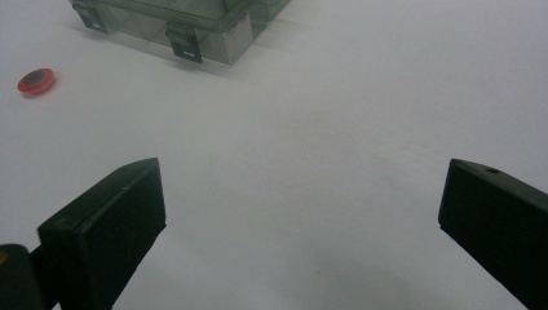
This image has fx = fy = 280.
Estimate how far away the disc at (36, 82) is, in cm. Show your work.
Actual size ≈ 2.9 cm
Endpoints: (19, 88), (54, 76)
Apparent size = √((54 - 19)² + (88 - 76)²) = 37 px
Depth = focal length × actual size / apparent size = 280 × 2.9 / 37 = 21.9 cm
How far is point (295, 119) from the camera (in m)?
0.195
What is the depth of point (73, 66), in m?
0.254
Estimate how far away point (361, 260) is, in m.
0.142
